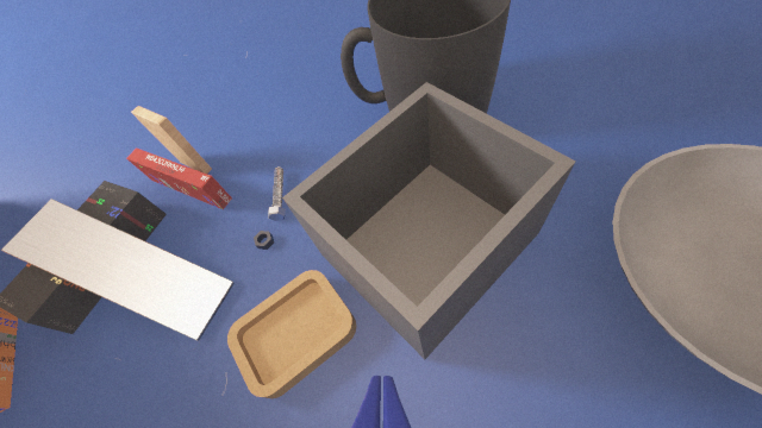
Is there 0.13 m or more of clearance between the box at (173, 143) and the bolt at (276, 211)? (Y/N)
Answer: N
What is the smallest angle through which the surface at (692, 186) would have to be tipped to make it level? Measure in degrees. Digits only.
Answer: 46
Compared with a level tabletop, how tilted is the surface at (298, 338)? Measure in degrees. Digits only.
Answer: 0
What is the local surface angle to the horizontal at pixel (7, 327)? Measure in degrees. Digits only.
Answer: 90
